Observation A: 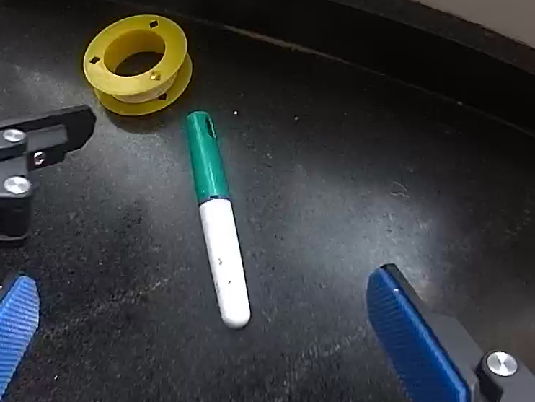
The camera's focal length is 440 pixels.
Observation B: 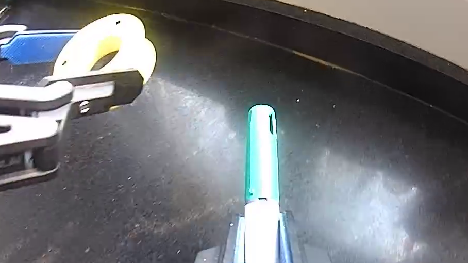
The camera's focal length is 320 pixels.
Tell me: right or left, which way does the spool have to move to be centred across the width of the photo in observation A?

Right

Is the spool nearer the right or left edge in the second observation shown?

Left

